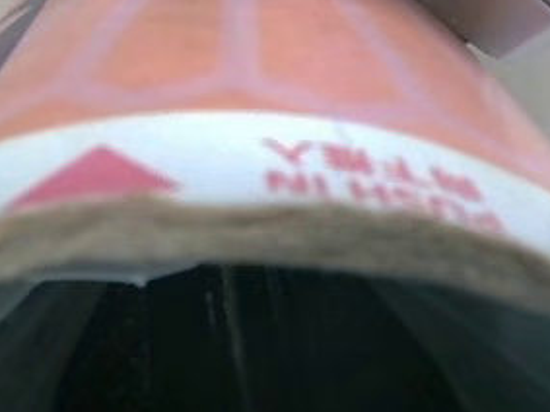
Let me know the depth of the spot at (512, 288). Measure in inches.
I'd say 1.8 inches.
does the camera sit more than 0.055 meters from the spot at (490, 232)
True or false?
False
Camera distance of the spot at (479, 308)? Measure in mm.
Its depth is about 74 millimeters.
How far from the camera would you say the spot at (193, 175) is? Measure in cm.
About 3.8 centimeters.
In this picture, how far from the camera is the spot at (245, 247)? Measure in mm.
The depth is 38 millimeters.
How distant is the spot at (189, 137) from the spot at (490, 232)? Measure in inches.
It's about 0.7 inches.
